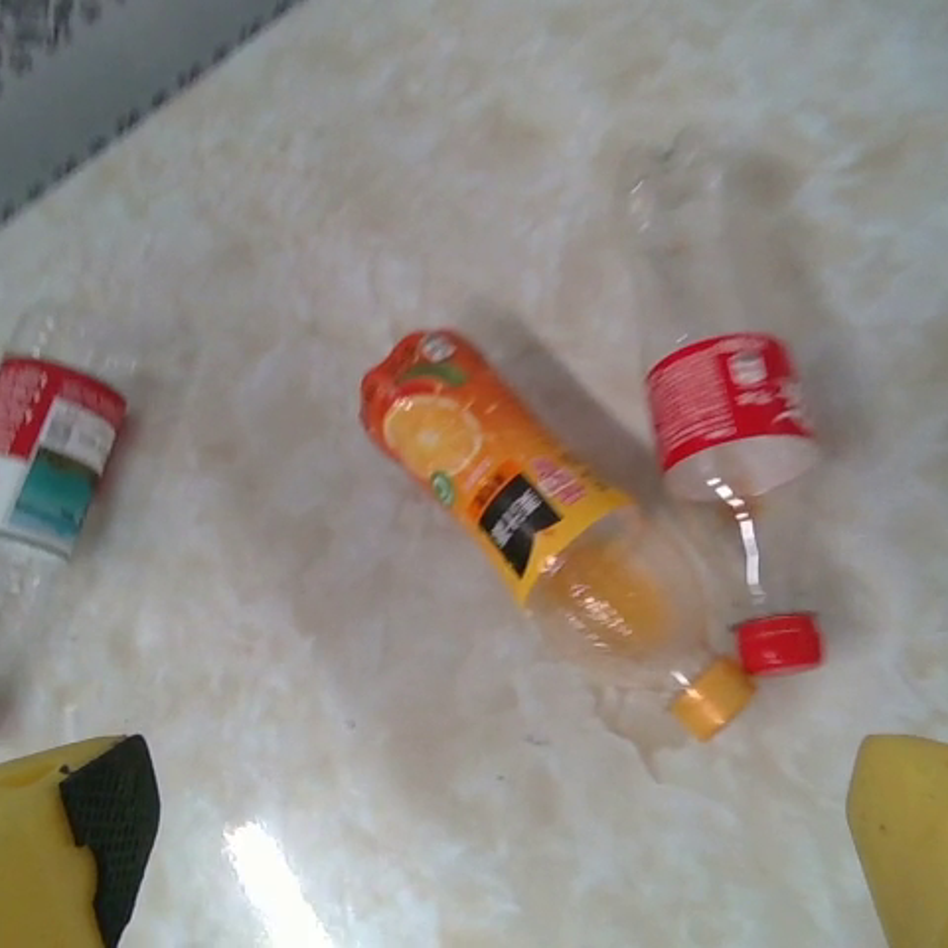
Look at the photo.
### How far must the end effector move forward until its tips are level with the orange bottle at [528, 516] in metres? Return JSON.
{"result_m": 0.193}

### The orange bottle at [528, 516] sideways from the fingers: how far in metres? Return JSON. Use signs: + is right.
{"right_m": 0.012}

